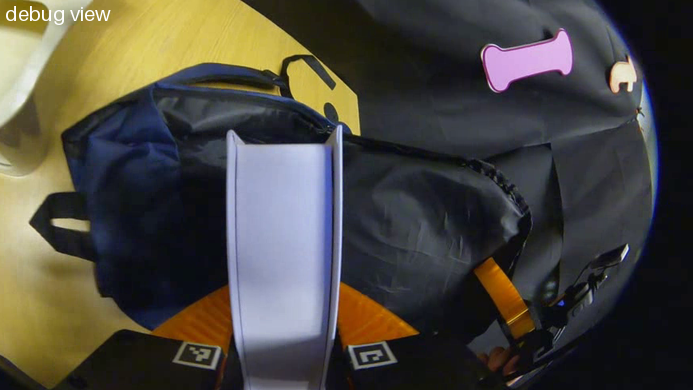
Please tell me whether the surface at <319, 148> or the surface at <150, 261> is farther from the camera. surface at <150, 261>
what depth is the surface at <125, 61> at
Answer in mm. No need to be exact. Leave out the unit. 153
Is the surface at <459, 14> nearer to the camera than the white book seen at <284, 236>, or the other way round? white book seen at <284, 236>
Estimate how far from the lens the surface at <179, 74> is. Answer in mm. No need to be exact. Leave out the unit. 201
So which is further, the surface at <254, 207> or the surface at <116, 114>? surface at <116, 114>
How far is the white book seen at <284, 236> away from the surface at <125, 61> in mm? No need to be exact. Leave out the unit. 277
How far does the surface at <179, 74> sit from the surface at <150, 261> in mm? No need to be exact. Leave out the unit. 225
